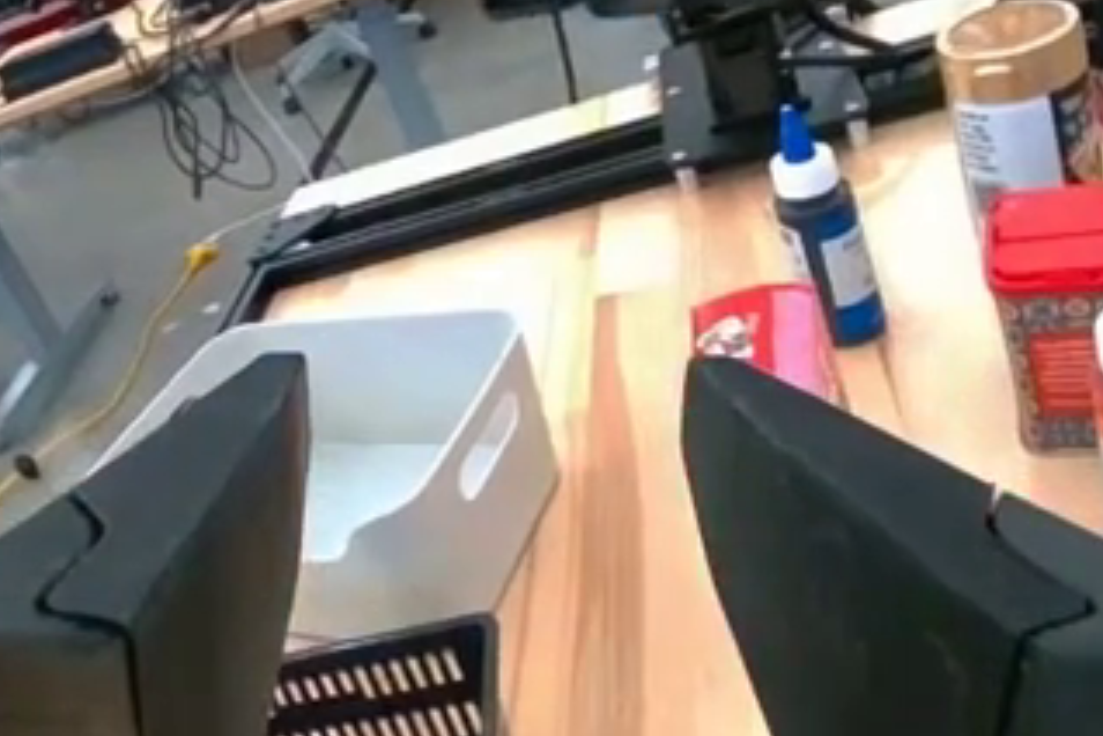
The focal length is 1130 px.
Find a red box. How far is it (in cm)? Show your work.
Location: (1059, 230)
Endpoints: (1059, 189), (1059, 449)
Apparent size = 449 - 189 = 260 px
Real size: about 9.8 cm
Distance = focal length * real size / apparent size = 1130 * 9.8 / 260 = 42.6 cm
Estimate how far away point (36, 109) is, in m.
2.260
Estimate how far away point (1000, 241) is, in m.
0.419
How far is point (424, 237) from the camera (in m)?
0.795
